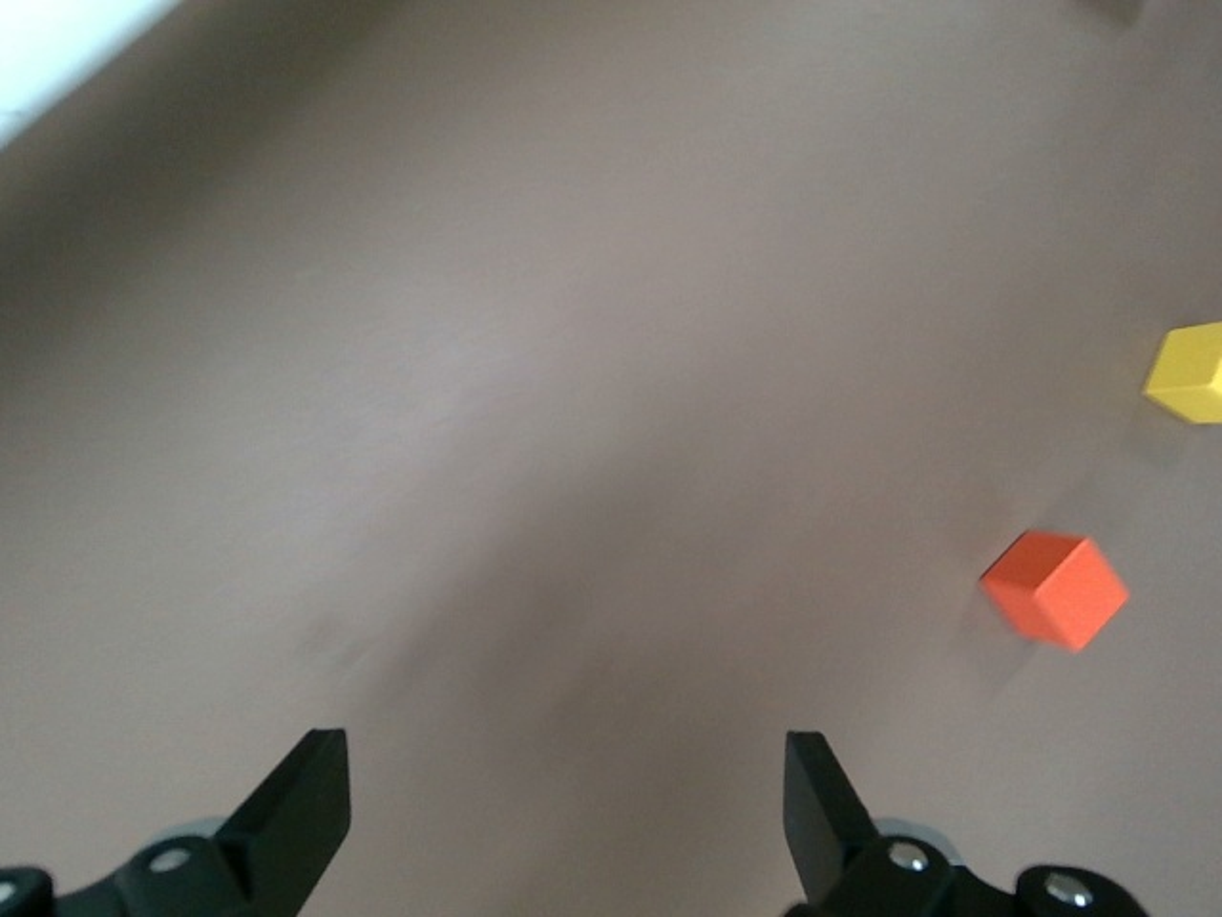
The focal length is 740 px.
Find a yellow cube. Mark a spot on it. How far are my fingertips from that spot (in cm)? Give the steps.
Where the fingertips would meet: pixel (570, 746), depth ≈ 16.4 cm
Yellow cube: pixel (1188, 373), depth ≈ 48.7 cm
Forward = object depth − fingertip depth = 48.7 − 16.4 = 32.3 cm
Right of the fingertips ≈ 39.0 cm
Down from the fingertips ≈ -12.4 cm
Straight-line distance = √(forward² + right² + down²) = √(32.3² + 39.0² + (-12.4)²) = 52.1 cm
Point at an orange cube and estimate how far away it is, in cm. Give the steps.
Location: (1054, 591)
Edge pixels: (1014, 629), (1097, 547)
Size in the image = √((1097 − 1014)² + (629 − 547)²) = 117 px
True size ≈ 7.4 cm
Depth = focal length × true size / size in the image = 740 × 7.4 / 117 = 46.8 cm
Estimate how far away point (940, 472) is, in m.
0.473
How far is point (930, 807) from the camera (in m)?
0.472
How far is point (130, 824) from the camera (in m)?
0.373
